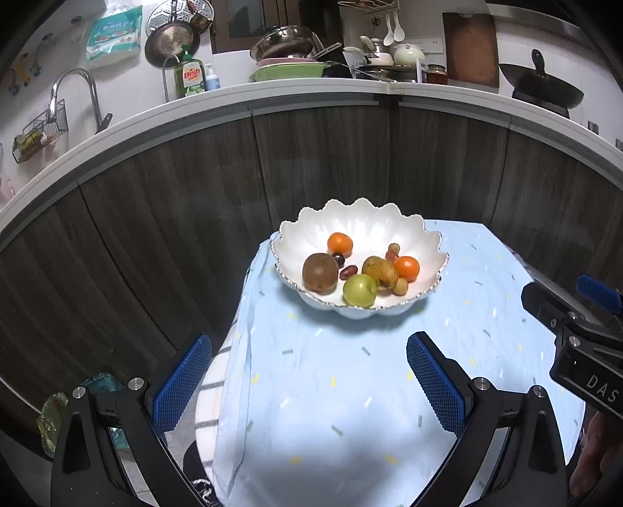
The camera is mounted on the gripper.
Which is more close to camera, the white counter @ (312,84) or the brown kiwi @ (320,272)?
the brown kiwi
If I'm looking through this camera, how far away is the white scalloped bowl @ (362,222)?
approximately 47.0 centimetres
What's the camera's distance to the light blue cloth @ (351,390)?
approximately 25.0 centimetres
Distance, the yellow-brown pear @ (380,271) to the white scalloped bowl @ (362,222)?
approximately 16.6 centimetres
